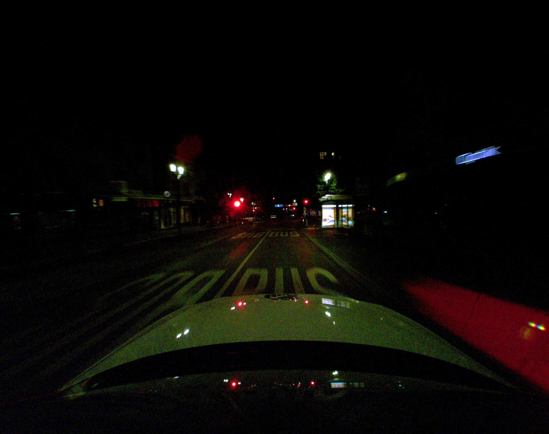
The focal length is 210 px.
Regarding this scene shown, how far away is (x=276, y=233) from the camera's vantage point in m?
17.3

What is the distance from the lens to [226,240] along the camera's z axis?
13311 mm

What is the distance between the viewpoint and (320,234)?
13654mm

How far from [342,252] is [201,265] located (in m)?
4.77

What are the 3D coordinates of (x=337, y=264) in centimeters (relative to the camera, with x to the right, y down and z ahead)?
(182, 146, 630)

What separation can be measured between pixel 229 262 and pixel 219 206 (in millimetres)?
14685

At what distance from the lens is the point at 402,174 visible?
36.3 ft

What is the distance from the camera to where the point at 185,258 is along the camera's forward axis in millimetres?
8078

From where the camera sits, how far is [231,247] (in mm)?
10034

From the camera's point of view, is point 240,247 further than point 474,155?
Yes

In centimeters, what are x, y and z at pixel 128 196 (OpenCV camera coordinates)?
(-677, -83, 926)

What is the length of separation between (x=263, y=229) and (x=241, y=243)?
10396mm

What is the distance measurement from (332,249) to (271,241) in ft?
16.1

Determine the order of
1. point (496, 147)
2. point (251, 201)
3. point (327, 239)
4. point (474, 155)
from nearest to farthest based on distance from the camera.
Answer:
point (496, 147) → point (474, 155) → point (327, 239) → point (251, 201)

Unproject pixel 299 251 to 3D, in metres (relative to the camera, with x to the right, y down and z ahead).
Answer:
(0.87, 1.45, 8.44)

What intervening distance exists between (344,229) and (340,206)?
235 cm

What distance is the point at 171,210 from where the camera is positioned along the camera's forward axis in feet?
74.3

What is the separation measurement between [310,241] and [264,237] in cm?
348

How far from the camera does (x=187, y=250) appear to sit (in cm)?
940

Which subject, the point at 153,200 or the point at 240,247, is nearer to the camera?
the point at 240,247

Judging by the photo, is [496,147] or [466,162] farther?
[466,162]

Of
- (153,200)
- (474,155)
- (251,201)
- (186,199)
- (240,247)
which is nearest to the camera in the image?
(474,155)

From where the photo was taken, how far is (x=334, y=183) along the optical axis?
20015 millimetres
